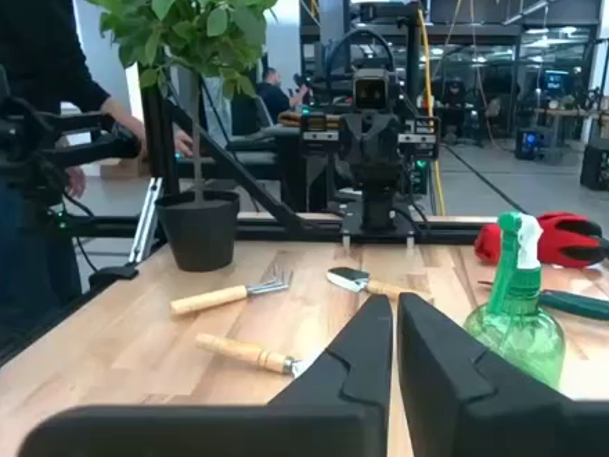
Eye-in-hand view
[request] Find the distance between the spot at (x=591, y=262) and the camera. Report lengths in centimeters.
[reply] About 61.2 cm
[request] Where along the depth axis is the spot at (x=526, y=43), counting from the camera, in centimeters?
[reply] About 550.0 cm
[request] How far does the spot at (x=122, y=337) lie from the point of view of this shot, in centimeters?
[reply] About 49.3 cm
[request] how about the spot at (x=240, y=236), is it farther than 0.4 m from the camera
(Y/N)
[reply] Y
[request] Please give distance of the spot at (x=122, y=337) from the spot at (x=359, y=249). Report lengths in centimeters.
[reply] About 37.4 cm
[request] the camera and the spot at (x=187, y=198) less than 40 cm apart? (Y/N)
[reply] N
